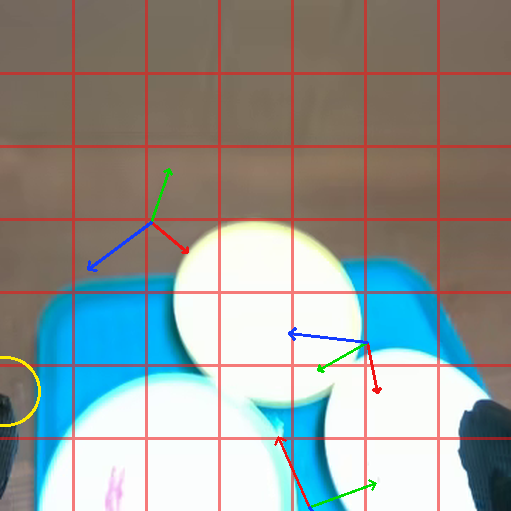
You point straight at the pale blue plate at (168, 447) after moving 58 millimetres left and 231 millimetres down.
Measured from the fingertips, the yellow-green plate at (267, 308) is 375 millimetres away.
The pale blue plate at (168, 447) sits 373 millimetres from the camera.
